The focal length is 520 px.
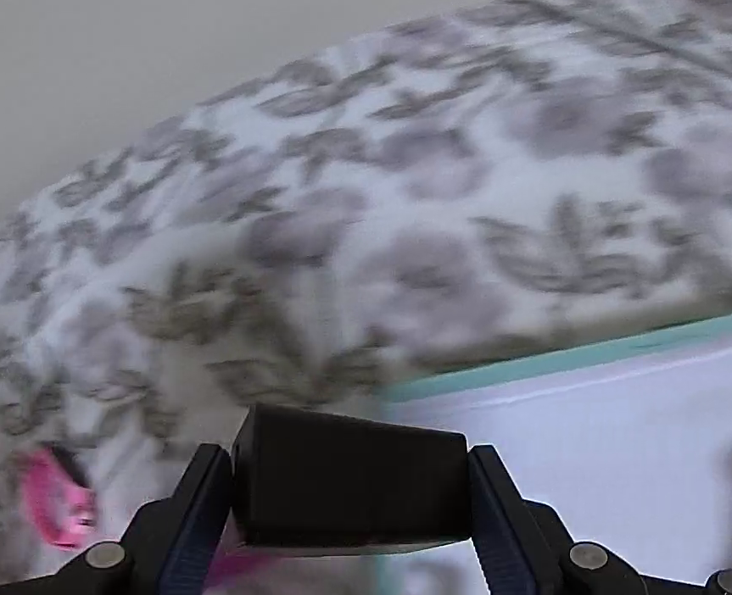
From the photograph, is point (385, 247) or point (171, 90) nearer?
point (385, 247)

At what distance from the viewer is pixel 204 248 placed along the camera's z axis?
11.65 inches

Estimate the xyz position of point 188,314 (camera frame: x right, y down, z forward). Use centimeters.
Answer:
(-9.9, 0.9, 28.0)

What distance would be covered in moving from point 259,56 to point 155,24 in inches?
3.23

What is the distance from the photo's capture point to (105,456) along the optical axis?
10.30 inches

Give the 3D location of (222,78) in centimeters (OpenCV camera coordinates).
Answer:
(-10.7, -16.8, 36.2)

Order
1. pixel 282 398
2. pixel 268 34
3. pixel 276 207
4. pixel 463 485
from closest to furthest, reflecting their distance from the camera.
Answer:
pixel 463 485, pixel 282 398, pixel 276 207, pixel 268 34

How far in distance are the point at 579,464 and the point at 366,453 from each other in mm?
116

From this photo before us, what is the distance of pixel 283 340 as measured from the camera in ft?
0.828

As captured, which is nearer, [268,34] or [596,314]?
[596,314]

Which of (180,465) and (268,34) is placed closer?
(180,465)

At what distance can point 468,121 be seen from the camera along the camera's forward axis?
10.67 inches

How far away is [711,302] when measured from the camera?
190mm

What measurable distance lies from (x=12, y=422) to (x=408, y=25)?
0.394 m

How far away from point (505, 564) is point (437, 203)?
0.647 feet

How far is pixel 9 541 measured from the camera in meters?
0.262

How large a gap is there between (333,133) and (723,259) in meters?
0.223

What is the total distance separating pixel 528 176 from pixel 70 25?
0.334 metres

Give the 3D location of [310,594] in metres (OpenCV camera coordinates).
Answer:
(-0.022, 0.126, 0.195)

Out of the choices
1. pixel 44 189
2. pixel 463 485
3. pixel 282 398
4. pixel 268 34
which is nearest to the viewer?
pixel 463 485

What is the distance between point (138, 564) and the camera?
2.72 inches

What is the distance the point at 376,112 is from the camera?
0.298 meters

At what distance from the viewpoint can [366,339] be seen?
0.238 metres
